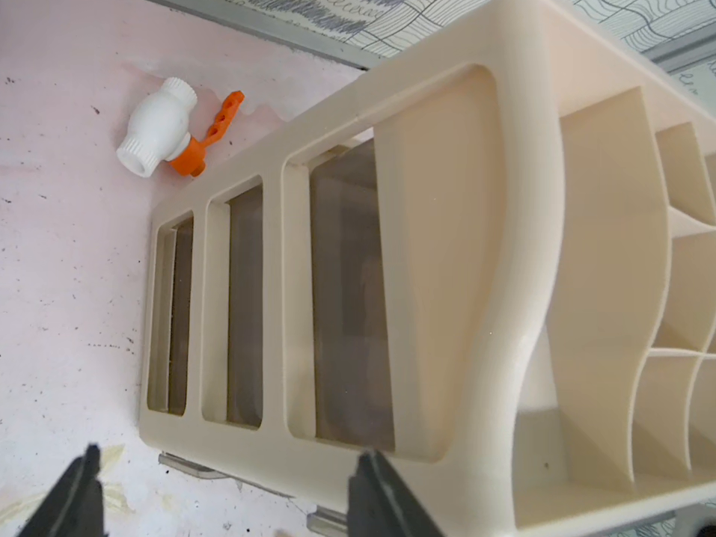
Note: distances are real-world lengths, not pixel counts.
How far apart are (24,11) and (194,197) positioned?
0.190m

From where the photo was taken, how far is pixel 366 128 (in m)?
0.211

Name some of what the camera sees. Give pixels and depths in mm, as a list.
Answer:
- drawer [452,242]: 179 mm

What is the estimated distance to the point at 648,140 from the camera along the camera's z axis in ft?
0.772

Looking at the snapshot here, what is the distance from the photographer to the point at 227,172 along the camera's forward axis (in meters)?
0.274

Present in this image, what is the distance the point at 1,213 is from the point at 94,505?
10.94 inches

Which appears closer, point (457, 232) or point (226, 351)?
point (457, 232)

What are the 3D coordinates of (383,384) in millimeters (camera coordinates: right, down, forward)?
(7, 39, 205)

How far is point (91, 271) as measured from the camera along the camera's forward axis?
1.046 ft

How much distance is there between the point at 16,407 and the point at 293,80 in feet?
1.186

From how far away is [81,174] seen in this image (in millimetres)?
320

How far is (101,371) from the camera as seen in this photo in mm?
317

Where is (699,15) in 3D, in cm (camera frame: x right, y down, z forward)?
(38.6, -28.4, 67.9)

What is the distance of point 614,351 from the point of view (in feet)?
0.778

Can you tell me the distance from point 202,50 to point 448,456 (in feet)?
1.222

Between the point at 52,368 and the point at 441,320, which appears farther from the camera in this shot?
the point at 52,368

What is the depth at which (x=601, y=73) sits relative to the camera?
0.219m

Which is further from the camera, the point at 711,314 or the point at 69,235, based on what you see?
the point at 69,235
